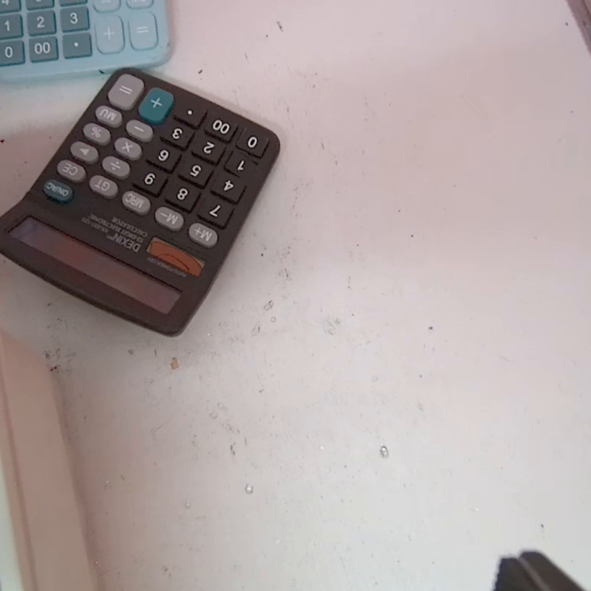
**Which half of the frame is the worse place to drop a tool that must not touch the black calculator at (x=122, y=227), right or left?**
Left

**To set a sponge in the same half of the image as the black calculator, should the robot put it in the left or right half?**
Left

